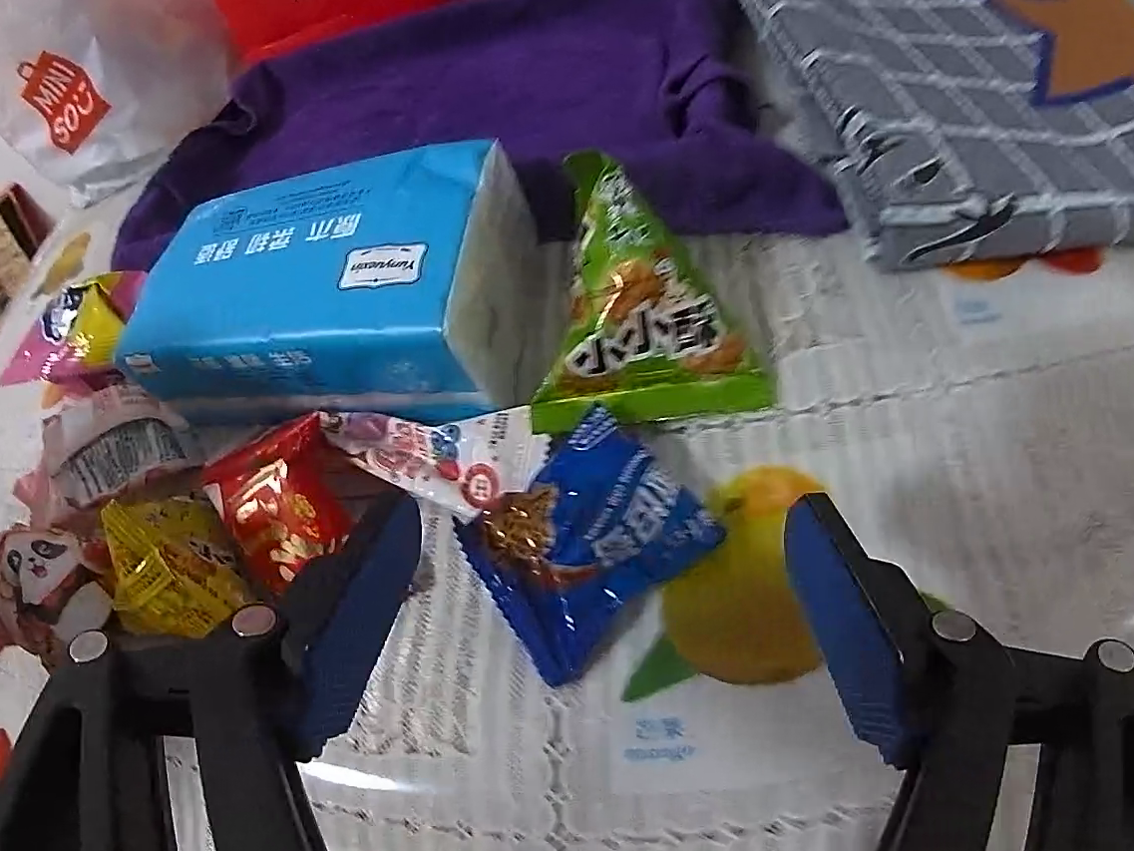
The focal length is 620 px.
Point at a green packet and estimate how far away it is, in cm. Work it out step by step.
Location: (651, 347)
Opposite edges: (626, 178), (655, 419)
Span in the image = √((655 - 626)² + (419 - 178)²) = 243 px
Actual span ≈ 7.1 cm
Depth = focal length · actual span / span in the image = 620 · 7.1 / 243 = 18.1 cm
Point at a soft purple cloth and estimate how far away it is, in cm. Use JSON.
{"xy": [613, 63], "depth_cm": 31.9}
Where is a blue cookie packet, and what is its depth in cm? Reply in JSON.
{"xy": [601, 527], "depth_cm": 15.4}
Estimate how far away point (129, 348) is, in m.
0.183
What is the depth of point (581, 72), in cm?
32.2
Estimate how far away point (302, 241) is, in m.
0.185
